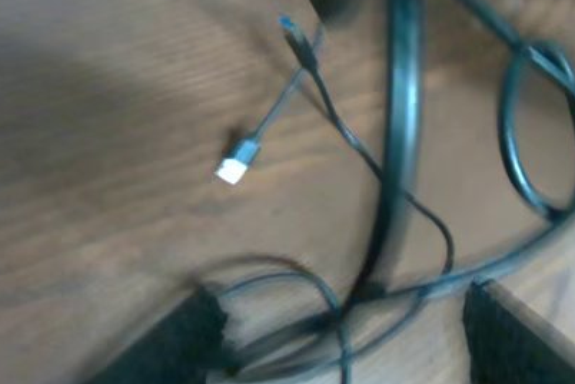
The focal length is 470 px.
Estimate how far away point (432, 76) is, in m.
0.40
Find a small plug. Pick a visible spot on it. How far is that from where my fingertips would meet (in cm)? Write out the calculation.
Where the fingertips would meet: pixel (335, 308), depth: about 9.5 cm
Small plug: pixel (236, 164), depth: about 30.5 cm
Ahead = object depth - fingertip depth = 30.5 - 9.5 = 21.0 cm
Right of the fingertips: about -6.7 cm
Down from the fingertips: about -2.1 cm
Total distance = sqrt(ahead^2 + right^2 + down^2) = sqrt(21.0^2 + (-6.7)^2 + (-2.1)^2) = 22.1 cm
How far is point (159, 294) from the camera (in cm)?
26.3
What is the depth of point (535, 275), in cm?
36.9
